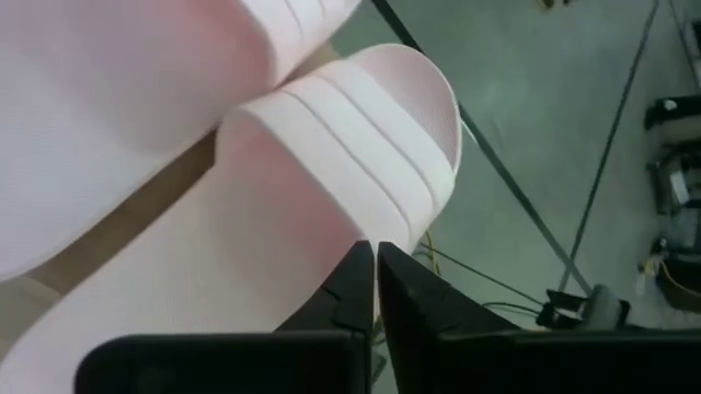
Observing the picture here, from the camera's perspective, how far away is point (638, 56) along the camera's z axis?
328.3 centimetres

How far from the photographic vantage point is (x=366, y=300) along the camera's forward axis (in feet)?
0.229

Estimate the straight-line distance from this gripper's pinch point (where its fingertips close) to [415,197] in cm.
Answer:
6.0

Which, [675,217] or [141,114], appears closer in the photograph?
[141,114]

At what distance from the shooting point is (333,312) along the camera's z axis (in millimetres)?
64

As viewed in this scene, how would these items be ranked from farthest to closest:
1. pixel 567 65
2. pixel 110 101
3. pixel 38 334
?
pixel 567 65, pixel 110 101, pixel 38 334

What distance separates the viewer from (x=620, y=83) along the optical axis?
3.084 metres

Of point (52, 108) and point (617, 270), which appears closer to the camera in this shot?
point (52, 108)

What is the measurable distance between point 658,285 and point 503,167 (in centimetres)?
250.4

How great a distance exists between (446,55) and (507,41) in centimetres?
59.2

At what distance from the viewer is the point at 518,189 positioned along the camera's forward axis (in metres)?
2.173

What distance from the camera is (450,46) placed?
6.100 feet

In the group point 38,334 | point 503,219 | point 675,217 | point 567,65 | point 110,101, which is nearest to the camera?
point 38,334

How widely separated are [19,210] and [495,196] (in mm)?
2139

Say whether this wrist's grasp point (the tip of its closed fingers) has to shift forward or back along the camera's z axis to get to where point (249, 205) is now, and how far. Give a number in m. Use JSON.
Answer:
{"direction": "forward", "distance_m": 0.050}

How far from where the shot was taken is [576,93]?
8.618 ft

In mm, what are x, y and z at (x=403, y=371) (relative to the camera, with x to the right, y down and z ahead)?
(12, 40, 79)

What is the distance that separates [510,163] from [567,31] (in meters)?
1.253

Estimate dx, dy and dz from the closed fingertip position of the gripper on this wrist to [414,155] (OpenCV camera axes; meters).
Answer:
(0.021, -0.037, 0.062)

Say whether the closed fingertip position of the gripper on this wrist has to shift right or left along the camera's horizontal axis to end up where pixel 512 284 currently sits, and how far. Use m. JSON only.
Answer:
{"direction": "right", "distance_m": 0.947}

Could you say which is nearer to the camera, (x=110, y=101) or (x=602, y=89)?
(x=110, y=101)

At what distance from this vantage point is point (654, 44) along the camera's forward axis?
347.0 cm

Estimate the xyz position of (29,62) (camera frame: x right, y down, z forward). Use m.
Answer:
(-0.118, -0.048, 0.130)

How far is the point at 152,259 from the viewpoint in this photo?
14.5 centimetres

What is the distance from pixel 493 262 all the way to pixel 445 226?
45.0 centimetres

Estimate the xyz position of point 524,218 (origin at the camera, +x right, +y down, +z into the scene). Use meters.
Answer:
(1.075, 0.151, 2.190)

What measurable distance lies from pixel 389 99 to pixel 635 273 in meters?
3.877
